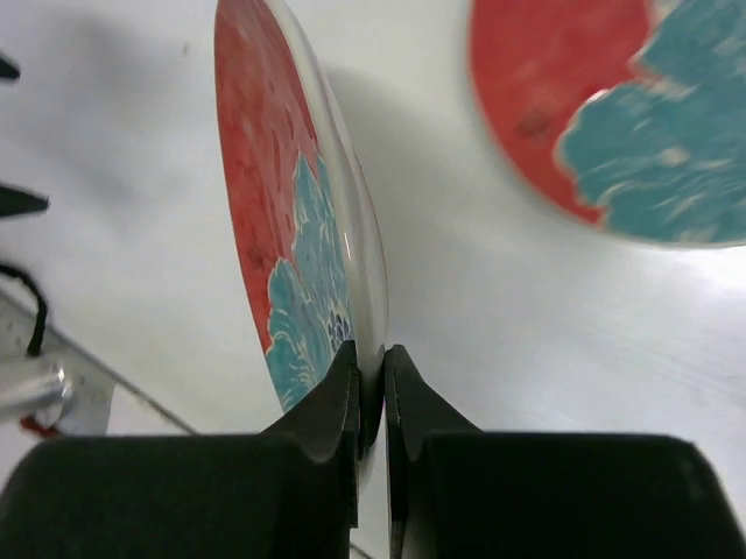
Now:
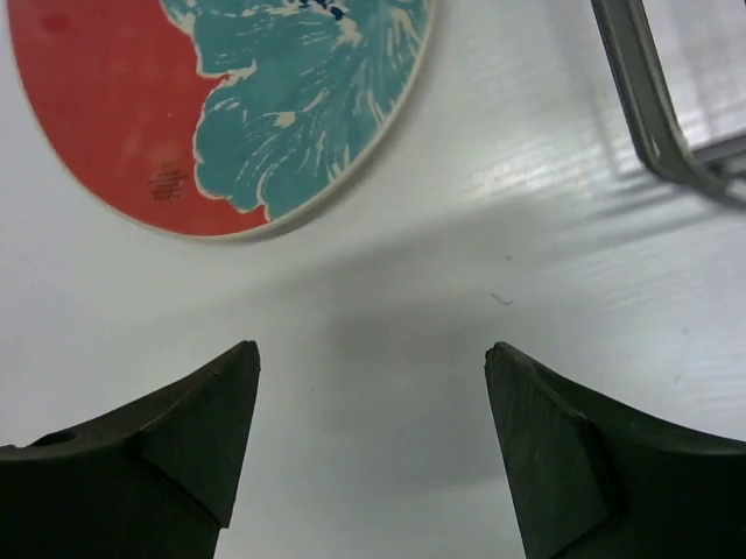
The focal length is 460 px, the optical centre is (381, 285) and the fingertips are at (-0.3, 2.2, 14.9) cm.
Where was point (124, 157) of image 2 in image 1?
[514, 75]
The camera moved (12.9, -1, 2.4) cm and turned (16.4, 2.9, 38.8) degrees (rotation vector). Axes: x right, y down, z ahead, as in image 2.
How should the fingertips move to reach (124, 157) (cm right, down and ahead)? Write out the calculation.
In image 1: (514, 75)
Lens distortion: small
With the camera's turn undone = (514, 75) rotated by (-16.4, -2.9, -38.8) degrees = (376, 187)
Disparity in x = 376 - 124 = 252 px
Pixels from centre = 376 - 381 = -5 px
Depth = (focal length * move right - pixels from centre * move ahead) / disparity = (460 * 12.9 - (-5) * 2.4) / 252 = (5934 - (-12)) / 252 = 5946 / 252 = 23.6 cm
Right of the camera: about -13.4 cm
Down from the camera: about -6.6 cm
From the fingertips = (right, down, depth) - fingertips = (-13.4, -6.6, 23.6) - (-0.3, 2.2, 14.9) = (-13.1, -8.8, 8.7) cm
Between the fingers? no
